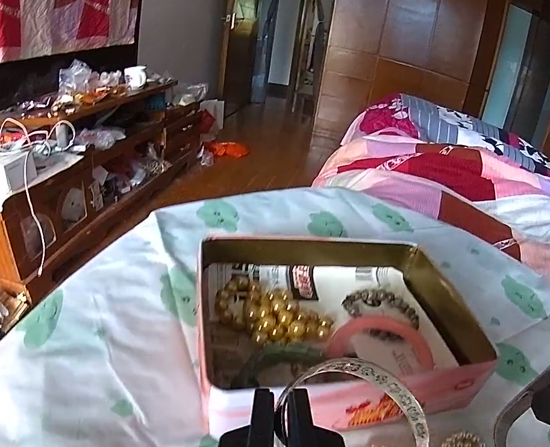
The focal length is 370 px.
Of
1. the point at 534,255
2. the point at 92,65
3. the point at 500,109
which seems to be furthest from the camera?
the point at 500,109

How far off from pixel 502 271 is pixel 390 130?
93.4cm

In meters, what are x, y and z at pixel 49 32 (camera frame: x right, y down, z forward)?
(-0.834, -0.784, 1.090)

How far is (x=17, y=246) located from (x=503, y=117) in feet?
13.310

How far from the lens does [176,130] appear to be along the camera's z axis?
1826 mm

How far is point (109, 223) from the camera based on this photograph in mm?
1409

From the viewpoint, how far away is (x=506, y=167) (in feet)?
2.695

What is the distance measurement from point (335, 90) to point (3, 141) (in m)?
2.548

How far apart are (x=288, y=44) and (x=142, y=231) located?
4.931 meters

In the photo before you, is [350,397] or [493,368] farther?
[493,368]

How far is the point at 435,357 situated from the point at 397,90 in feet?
9.755

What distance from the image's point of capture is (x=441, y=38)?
8.243ft

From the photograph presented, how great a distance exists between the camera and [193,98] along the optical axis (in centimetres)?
185.3

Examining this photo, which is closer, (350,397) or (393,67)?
(350,397)

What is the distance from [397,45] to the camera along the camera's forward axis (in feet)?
8.676

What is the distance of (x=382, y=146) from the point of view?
103.3cm

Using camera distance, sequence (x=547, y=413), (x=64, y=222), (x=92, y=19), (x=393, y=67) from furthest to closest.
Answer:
(x=393, y=67) → (x=92, y=19) → (x=64, y=222) → (x=547, y=413)

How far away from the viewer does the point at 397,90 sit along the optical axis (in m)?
2.822

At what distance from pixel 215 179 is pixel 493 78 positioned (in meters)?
2.169

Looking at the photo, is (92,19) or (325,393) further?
(92,19)

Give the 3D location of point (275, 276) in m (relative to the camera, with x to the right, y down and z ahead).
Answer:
(0.000, 0.045, 0.314)

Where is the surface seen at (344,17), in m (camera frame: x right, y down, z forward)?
(0.549, -1.724, 2.672)

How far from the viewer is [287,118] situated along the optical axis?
12.275 feet
